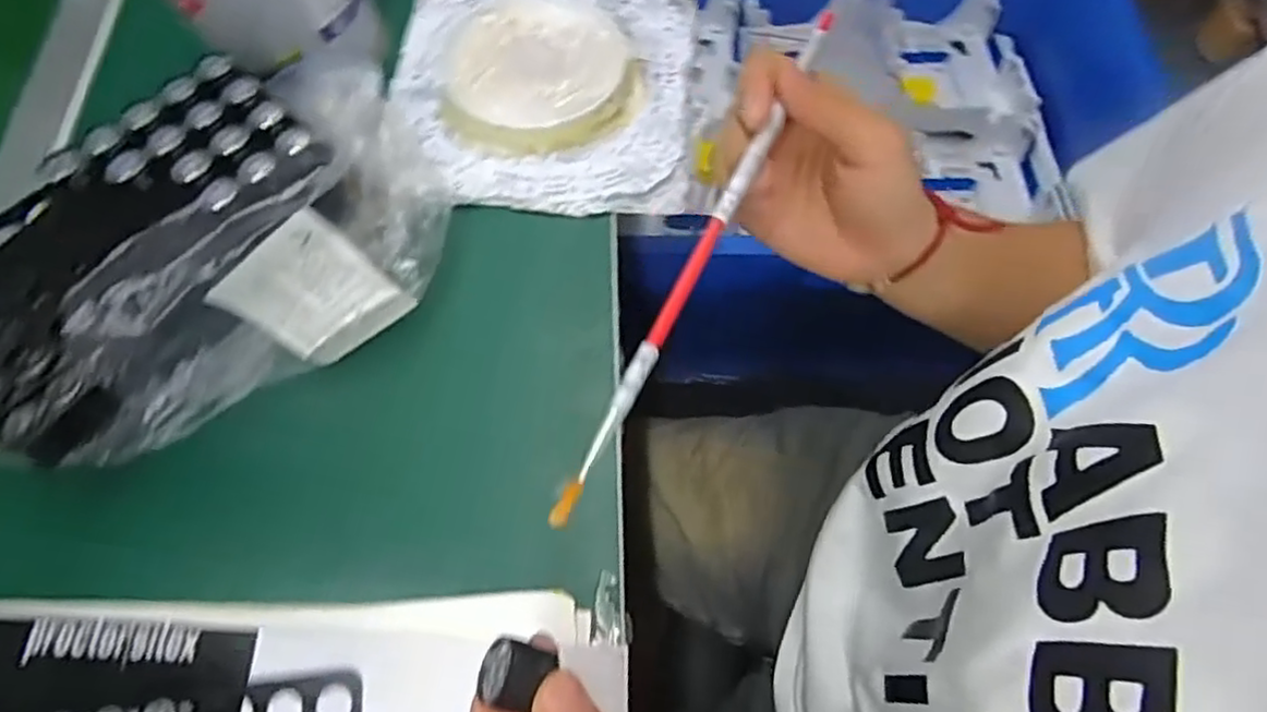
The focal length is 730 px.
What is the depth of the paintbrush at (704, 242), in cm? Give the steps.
Edge pixels: (834, 9), (553, 530)
Real size parallel to the image plane ≈ 20.8 cm
Apparent size = √((834 - 553)² + (530 - 9)²) = 592 px
Depth = focal length · real size / apparent size = 730 · 20.8 / 592 = 25.6 cm
